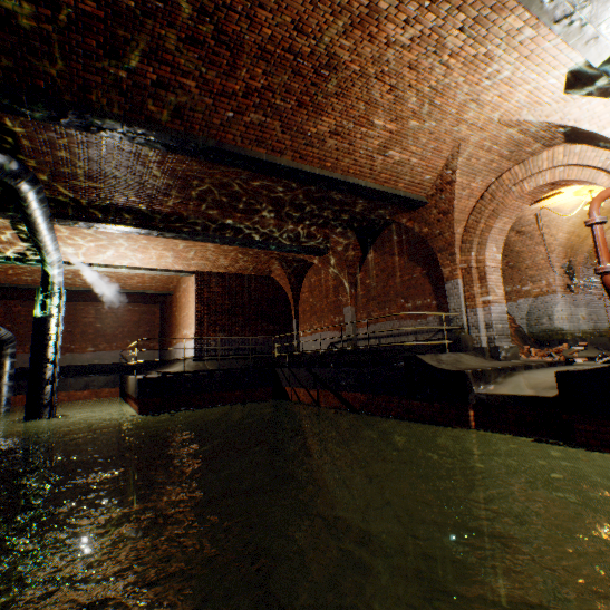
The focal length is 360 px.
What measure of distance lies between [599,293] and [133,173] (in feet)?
55.9

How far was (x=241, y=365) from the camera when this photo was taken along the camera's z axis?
15.7 metres

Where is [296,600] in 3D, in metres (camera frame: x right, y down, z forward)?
(-0.18, 6.72, 8.46)

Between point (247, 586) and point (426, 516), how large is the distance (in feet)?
16.3

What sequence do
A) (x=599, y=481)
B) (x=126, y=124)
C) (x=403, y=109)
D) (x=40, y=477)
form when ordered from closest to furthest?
(x=599, y=481), (x=126, y=124), (x=403, y=109), (x=40, y=477)

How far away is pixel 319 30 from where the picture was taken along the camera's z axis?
476 centimetres

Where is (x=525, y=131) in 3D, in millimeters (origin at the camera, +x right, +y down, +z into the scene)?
(4592, -3621, 7047)

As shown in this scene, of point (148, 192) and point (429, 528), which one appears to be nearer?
point (429, 528)

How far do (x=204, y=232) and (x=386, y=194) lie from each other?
5873mm

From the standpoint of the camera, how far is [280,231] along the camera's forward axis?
12022 millimetres

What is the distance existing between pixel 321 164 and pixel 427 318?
5786 mm

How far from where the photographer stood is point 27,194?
7804mm

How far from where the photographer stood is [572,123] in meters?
6.32

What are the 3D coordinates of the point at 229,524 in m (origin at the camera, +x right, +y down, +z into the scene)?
(-2.42, 7.07, 12.00)

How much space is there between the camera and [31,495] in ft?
40.6

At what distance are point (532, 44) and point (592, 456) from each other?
604 centimetres

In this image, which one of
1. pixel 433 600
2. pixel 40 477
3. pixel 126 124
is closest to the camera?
pixel 126 124

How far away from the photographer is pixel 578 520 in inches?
217

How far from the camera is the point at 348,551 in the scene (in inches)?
372

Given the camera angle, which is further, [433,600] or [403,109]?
[433,600]

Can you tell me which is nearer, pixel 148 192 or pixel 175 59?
pixel 175 59

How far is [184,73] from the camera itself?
5351 millimetres

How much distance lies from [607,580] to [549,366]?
458 cm
